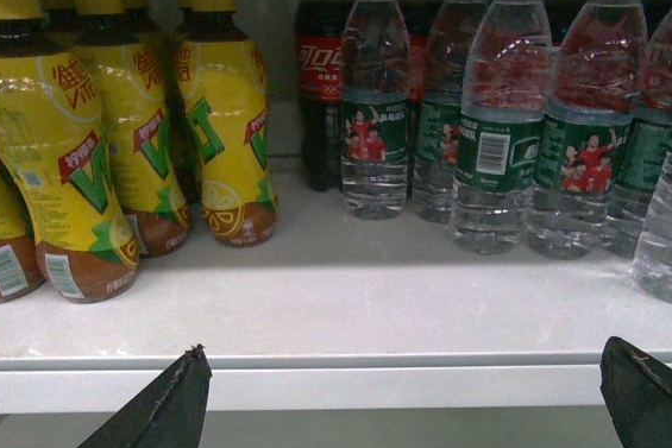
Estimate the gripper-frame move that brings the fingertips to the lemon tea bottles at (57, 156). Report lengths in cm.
left 19.6 cm, then down 2.2 cm, then forward 21.5 cm
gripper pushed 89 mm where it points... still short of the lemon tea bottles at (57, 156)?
yes
